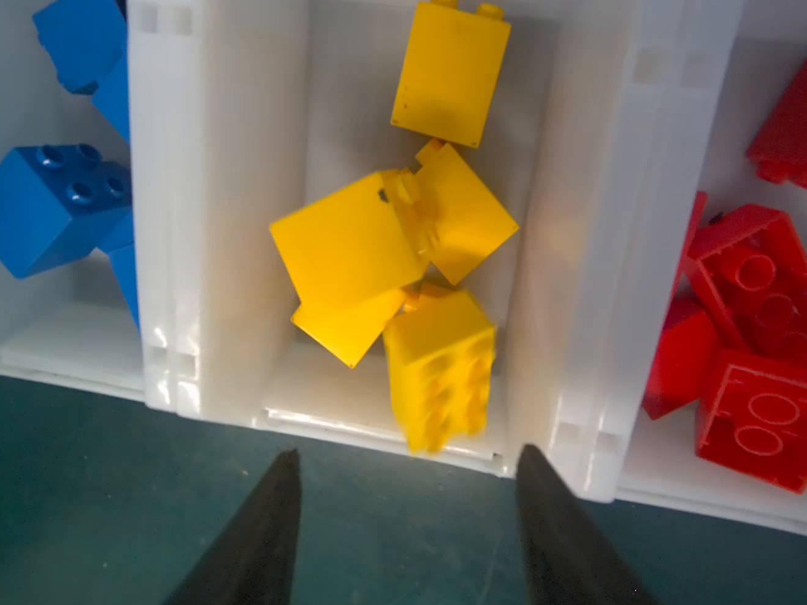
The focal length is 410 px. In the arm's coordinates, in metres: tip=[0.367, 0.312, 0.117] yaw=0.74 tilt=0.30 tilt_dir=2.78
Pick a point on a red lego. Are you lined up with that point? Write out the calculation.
Red lego: at (774, 414)
Where the gripper would land: (411, 381)
Gap right in the picture ≈ 0.126 m
Gap up in the picture ≈ -0.018 m
Picture right, in the arm's axes = (cos(yaw), sin(yaw)) = (cos(0.74), sin(0.74)) = (0.738, 0.674)
Picture up, in the arm's axes = (-sin(yaw), cos(yaw)) = (-0.674, 0.738)
Move = gap right * picture right + gap up * picture up = 0.126 * (0.738, 0.674) + (-0.018) * (-0.674, 0.738) = (0.105, 0.072) m
Goal = tip + move = (0.367, 0.312) + (0.105, 0.072) = (0.472, 0.384) m
Distance to move = sqrt(0.105^2 + 0.072^2) = 0.127 m
Lined up (within 0.02 m)? 0.127 >= 0.02, so no
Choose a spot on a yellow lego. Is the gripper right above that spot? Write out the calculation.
Yellow lego: at (455, 48)
Where the gripper would land: (411, 381)
Gap right in the picture ≈ 0.011 m
Gap up in the picture ≈ 0.100 m
Picture right, in the arm's axes = (cos(yaw), sin(yaw)) = (cos(0.74), sin(0.74)) = (0.738, 0.674)
Picture up, in the arm's axes = (-sin(yaw), cos(yaw)) = (-0.674, 0.738)
Move = gap right * picture right + gap up * picture up = 0.011 * (0.738, 0.674) + 0.100 * (-0.674, 0.738) = (-0.059, 0.081) m
Goal = tip + move = (0.367, 0.312) + (-0.059, 0.081) = (0.308, 0.393) m
Distance to move = sqrt((-0.059)^2 + 0.081^2) = 0.100 m
Lined up (within 0.02 m)? 0.100 >= 0.02, so no
